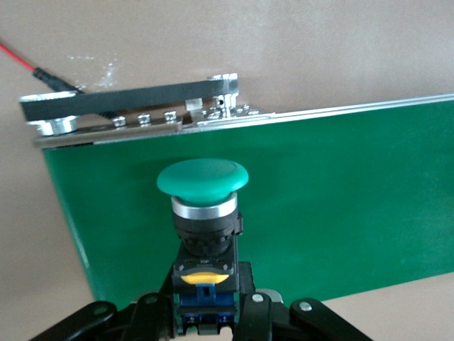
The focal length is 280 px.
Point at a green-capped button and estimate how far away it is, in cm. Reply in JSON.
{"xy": [201, 181], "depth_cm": 11.3}
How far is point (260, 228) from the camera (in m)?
0.185
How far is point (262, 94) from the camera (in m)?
0.225
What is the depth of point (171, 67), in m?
0.206
